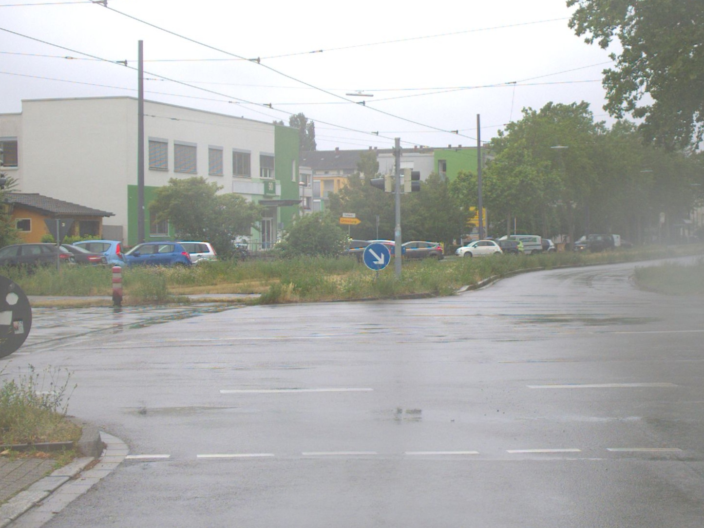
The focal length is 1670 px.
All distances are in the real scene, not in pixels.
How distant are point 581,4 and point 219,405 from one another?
140 feet

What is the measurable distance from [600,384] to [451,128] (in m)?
20.3

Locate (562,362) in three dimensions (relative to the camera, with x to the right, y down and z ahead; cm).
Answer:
(234, 109, 1858)

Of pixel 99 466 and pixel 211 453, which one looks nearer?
pixel 99 466

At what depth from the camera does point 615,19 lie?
50409mm

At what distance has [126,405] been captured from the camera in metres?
14.6

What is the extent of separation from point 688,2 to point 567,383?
3539cm

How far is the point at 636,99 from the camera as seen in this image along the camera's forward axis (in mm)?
55413

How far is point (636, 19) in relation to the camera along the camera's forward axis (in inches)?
1975

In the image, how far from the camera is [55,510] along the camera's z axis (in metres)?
8.98

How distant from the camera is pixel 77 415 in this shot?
12.2m

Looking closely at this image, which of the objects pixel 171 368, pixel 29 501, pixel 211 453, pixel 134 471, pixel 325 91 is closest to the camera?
pixel 29 501

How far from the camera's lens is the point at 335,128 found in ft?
118

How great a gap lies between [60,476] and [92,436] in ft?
3.79

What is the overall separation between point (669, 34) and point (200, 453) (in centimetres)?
4344

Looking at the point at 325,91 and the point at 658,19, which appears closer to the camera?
the point at 325,91

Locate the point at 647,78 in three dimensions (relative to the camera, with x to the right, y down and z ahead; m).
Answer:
(10.13, -6.33, 57.11)

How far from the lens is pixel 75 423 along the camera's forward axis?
39.4 feet

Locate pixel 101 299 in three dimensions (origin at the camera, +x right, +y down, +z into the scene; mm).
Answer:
(-5350, 747, 35726)

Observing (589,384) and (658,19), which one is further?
(658,19)

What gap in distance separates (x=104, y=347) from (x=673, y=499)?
12579 millimetres

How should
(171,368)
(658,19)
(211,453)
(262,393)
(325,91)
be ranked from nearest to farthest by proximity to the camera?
(211,453)
(262,393)
(171,368)
(325,91)
(658,19)

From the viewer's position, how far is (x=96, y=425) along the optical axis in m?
11.6
